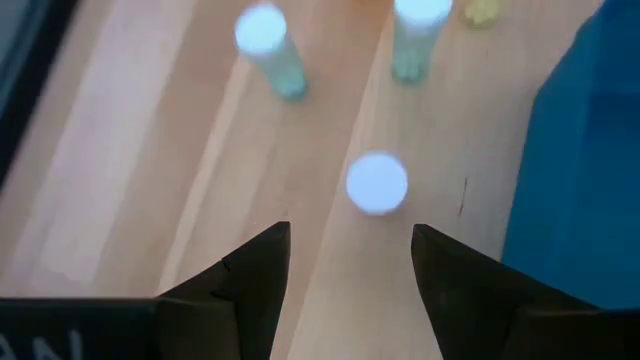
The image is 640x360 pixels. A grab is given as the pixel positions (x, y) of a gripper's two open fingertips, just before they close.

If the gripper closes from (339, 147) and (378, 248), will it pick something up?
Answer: Yes

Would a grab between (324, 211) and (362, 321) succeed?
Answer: No

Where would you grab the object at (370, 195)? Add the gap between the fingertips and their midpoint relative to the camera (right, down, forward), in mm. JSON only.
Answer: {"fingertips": [[331, 182], [420, 198]], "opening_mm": 51, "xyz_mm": [30, 4, 186]}

